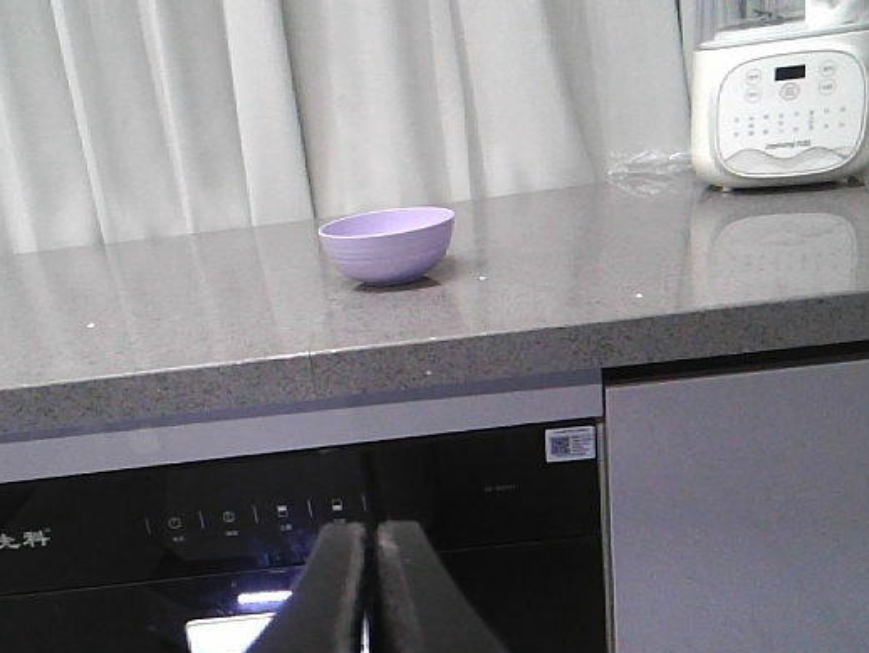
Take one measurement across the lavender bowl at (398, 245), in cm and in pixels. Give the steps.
Actual size ≈ 11.5 cm
Endpoints: (328, 255), (450, 239)
Size in the image = √((450 - 328)² + (255 - 239)²) = 123 px
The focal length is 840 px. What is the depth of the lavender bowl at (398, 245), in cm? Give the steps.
Distance = focal length · actual size / size in the image = 840 · 11.5 / 123 = 78.5 cm
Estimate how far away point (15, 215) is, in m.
1.288
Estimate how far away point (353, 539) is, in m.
0.111
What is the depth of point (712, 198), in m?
1.005
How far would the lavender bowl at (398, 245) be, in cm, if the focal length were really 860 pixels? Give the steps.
Distance = focal length · actual size / size in the image = 860 · 11.5 / 123 = 80.4 cm
